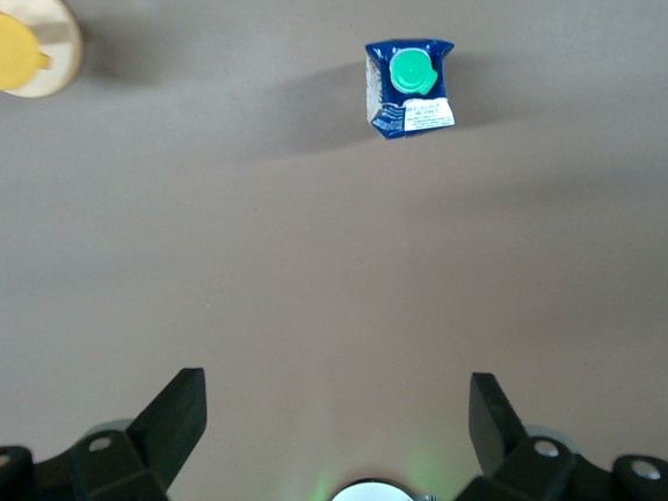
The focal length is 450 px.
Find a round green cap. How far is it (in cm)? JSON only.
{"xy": [411, 66], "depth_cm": 33.2}
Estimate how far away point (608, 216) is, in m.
0.57
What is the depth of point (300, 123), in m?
0.54
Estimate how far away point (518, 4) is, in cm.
49.7
